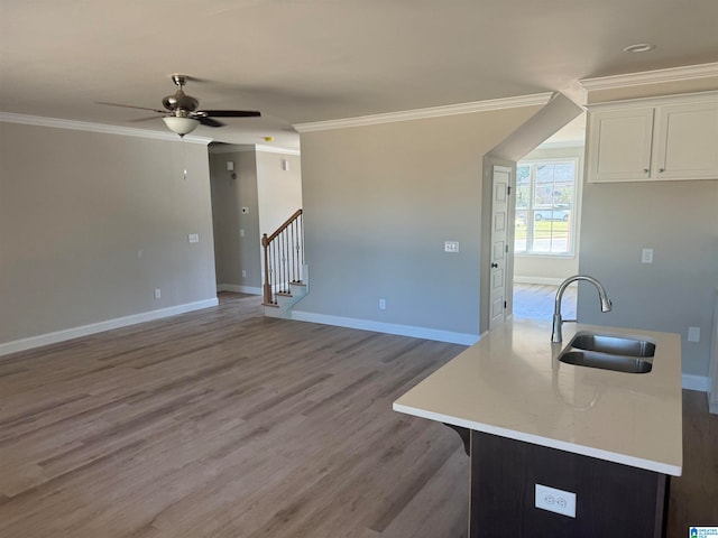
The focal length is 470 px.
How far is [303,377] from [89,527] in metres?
2.29

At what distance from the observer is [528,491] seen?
63.2 inches

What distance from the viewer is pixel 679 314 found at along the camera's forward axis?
406cm

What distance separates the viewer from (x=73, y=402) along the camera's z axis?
158 inches

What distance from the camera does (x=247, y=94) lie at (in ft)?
14.6

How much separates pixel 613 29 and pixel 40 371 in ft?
18.7

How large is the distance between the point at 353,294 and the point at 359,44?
3691 mm

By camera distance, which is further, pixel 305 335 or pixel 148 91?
pixel 305 335

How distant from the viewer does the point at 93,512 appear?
2.57 meters

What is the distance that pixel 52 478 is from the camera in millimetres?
2906

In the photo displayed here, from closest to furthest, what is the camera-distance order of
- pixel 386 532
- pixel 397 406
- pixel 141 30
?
pixel 397 406 → pixel 386 532 → pixel 141 30

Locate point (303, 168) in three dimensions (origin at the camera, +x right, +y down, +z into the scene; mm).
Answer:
(-757, -1369, 6461)

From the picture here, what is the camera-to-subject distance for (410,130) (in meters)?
5.54

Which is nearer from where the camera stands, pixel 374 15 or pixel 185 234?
pixel 374 15

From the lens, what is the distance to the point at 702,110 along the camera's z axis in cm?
354

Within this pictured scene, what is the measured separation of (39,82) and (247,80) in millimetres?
1724

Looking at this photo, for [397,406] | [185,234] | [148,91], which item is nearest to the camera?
[397,406]

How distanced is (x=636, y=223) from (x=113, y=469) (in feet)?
14.6

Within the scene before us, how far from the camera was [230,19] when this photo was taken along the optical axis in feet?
8.71

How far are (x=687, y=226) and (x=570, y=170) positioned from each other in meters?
5.67

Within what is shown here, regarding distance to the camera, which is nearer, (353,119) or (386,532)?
(386,532)

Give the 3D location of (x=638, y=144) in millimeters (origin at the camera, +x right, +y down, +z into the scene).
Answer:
(2229, -996, 3773)

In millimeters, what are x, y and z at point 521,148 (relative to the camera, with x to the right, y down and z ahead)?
(1943, -1445, 5680)
